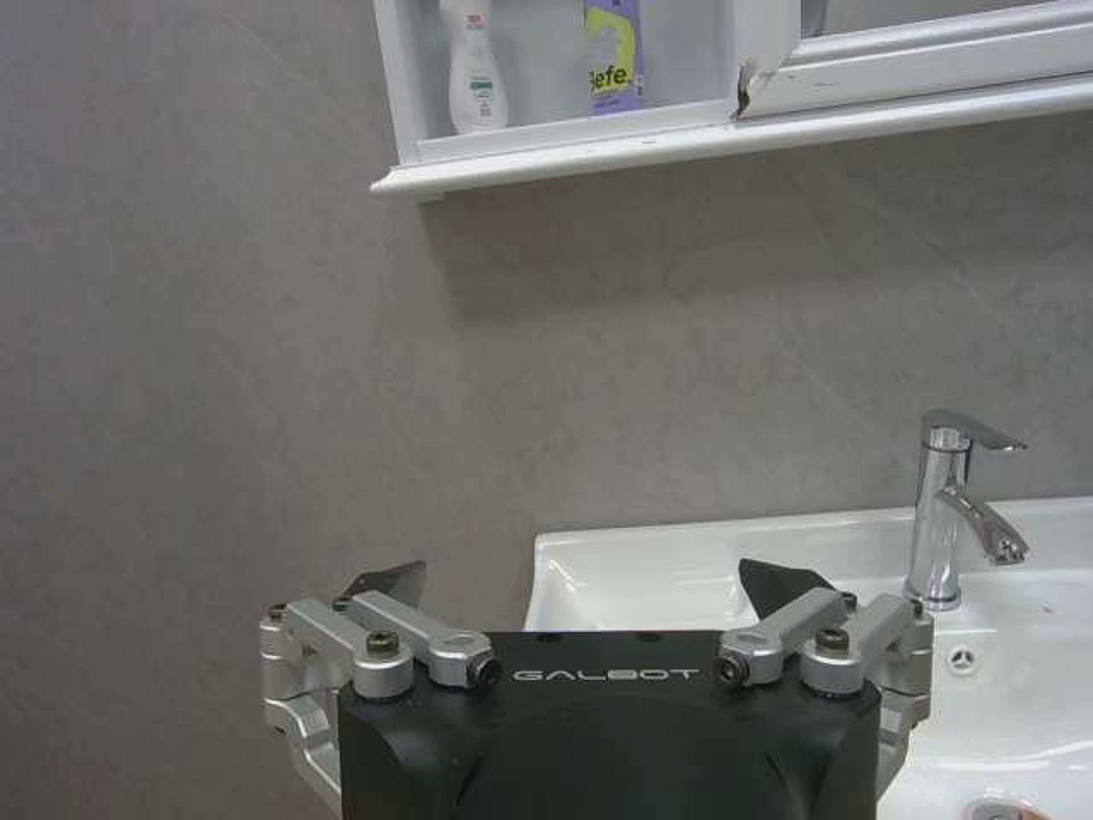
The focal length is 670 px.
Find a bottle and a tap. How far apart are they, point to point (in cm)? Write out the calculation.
Bottle: pixel (475, 98), depth ≈ 56.0 cm
Tap: pixel (946, 508), depth ≈ 60.4 cm
Offset across the image ≈ 55.0 cm
Depth offset = 60.4 - 56.0 = 4.4 cm
Straight-line distance = sqrt(offset across the image^2 + depth offset^2) = sqrt(55.0^2 + 4.4^2) = 55.2 cm
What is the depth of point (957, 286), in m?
0.64
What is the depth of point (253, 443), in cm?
75.4
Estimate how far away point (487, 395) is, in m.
0.71
